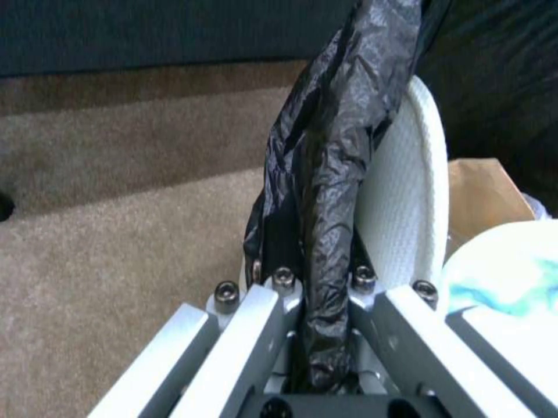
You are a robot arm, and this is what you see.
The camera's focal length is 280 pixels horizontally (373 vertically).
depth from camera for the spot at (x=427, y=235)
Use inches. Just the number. 4.3
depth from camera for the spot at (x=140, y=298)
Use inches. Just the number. 14.3
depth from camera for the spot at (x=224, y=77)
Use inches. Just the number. 20.8
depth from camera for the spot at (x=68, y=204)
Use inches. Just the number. 14.9
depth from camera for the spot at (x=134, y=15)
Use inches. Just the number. 8.4
